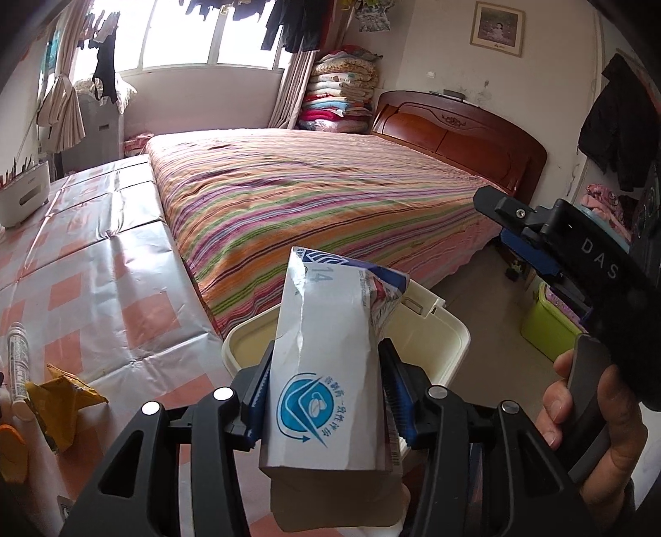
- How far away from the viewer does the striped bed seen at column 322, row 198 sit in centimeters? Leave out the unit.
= 46.9
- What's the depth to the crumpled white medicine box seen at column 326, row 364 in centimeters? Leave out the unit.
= 8.7
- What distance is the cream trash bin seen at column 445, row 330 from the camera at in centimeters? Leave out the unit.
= 27.3
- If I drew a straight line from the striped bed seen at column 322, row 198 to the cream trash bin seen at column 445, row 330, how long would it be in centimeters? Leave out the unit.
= 32.8
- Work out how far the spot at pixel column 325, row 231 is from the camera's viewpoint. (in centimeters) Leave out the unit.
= 39.9
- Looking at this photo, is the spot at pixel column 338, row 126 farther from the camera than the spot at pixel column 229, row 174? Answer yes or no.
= yes
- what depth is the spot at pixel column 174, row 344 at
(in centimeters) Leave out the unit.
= 18.3
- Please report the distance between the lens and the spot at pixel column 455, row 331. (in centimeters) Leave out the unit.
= 26.4
